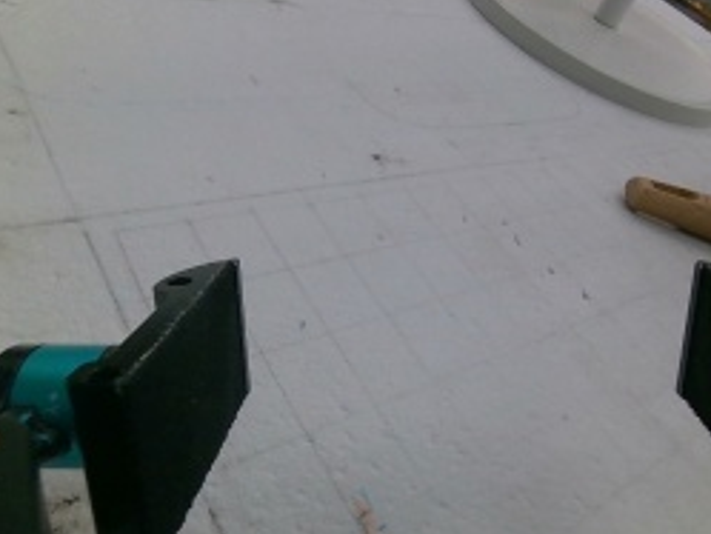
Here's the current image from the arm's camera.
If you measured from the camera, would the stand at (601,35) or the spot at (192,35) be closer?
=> spot at (192,35)
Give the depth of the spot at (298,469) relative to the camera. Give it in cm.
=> 13.2
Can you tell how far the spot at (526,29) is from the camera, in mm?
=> 357
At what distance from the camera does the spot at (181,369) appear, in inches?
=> 3.1
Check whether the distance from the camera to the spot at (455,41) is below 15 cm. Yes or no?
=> no
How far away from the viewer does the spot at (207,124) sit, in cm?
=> 21.6
